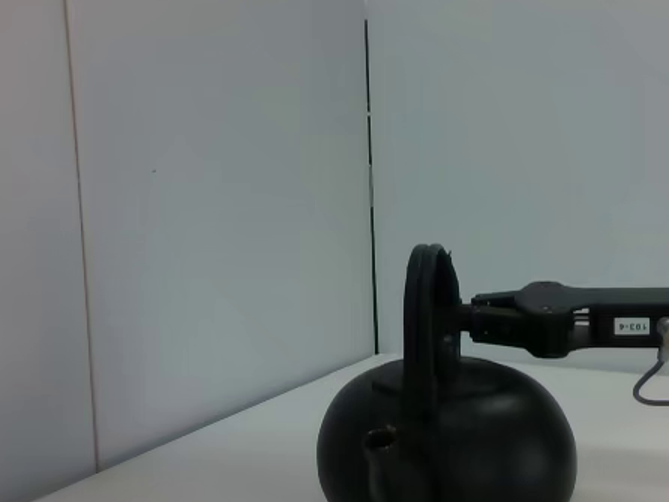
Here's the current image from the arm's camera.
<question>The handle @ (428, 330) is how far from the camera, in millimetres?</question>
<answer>~452 millimetres</answer>
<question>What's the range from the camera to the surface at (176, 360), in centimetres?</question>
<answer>~72 centimetres</answer>
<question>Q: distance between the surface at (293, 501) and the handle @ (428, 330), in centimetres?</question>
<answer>~19 centimetres</answer>
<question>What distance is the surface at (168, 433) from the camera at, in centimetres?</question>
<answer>~72 centimetres</answer>
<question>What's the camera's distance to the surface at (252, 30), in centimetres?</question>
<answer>~79 centimetres</answer>
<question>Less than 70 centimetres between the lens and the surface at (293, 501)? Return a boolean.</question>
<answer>true</answer>
